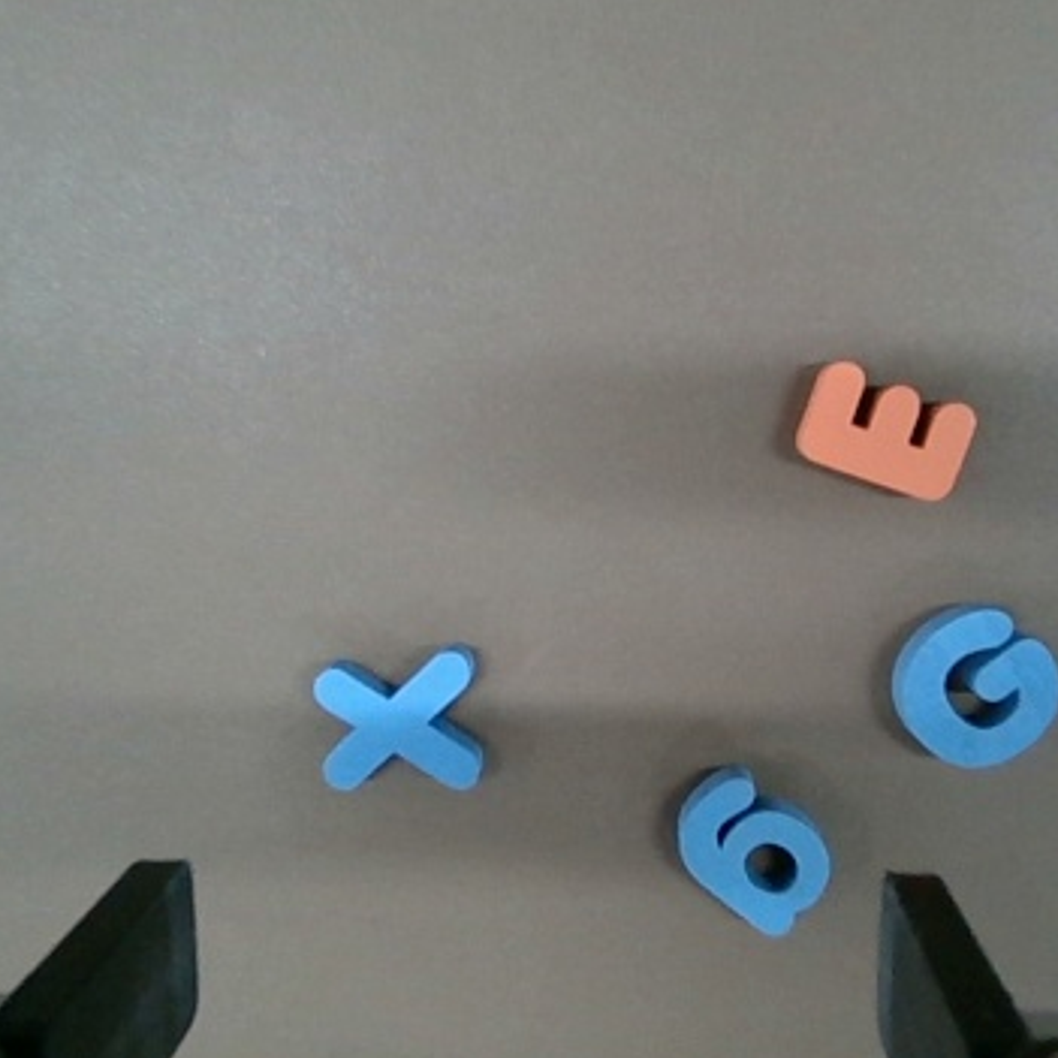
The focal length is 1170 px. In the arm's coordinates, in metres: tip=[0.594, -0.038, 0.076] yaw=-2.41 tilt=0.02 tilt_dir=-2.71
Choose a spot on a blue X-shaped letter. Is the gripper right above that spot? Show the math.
Blue X-shaped letter: pixel (399, 721)
Spot straight below the gripper: (556, 746)
Error right in the picture ≈ -0.032 m
Error up in the picture ≈ 0.008 m
Picture right, in the arm's axes = (cos(yaw), sin(yaw)) = (cos(-2.41), sin(-2.41)) = (-0.744, -0.668)
Picture up, in the arm's axes = (-sin(yaw), cos(yaw)) = (0.668, -0.744)
Move = error right · picture right + error up · picture up = -0.032 · (-0.744, -0.668) + 0.008 · (0.668, -0.744) = (0.029, 0.015) m
Goal = tip + move = (0.594, -0.038) + (0.029, 0.015) = (0.623, -0.023) m
Length of the move = √(0.029² + 0.015²) = 0.033 m
Lined up (within 0.02 m)? 0.033 ≥ 0.02, so no
